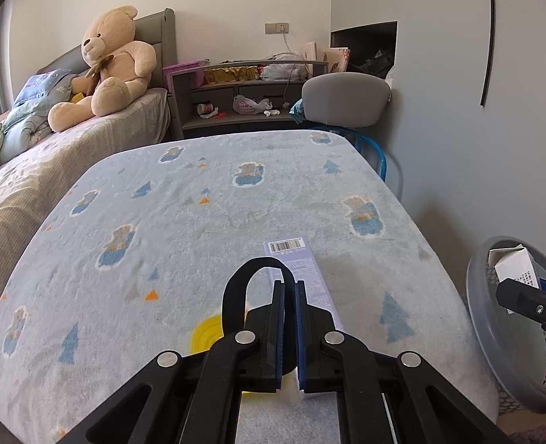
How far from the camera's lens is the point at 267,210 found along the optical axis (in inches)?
13.22

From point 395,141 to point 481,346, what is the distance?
89.0 cm

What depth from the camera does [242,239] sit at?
11.53 inches

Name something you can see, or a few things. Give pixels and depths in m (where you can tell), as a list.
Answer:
- blue patterned blanket [206,209]: 0.344 m
- large teddy bear [107,66]
- basket [481,300]: 0.167 m
- yellow ring [206,334]
- purple barcoded box [298,261]: 0.221 m

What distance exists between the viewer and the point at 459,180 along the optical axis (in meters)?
0.524

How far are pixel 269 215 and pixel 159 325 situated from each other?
0.639ft

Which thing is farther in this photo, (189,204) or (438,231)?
(438,231)

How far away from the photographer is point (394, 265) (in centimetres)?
24.9

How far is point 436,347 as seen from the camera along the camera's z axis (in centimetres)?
16.7

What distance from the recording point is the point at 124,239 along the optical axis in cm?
30.1

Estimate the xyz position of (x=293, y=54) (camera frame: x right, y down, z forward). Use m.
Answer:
(0.120, -1.157, 1.395)

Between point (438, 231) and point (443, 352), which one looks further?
point (438, 231)

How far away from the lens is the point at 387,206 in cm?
33.4

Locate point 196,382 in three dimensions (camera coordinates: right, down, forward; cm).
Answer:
(-2.6, 5.1, 6.4)

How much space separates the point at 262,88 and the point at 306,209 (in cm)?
134.2

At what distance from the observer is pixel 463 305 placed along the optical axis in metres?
0.195

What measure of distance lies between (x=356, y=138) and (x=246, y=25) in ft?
4.143

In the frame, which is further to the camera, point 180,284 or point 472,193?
point 472,193
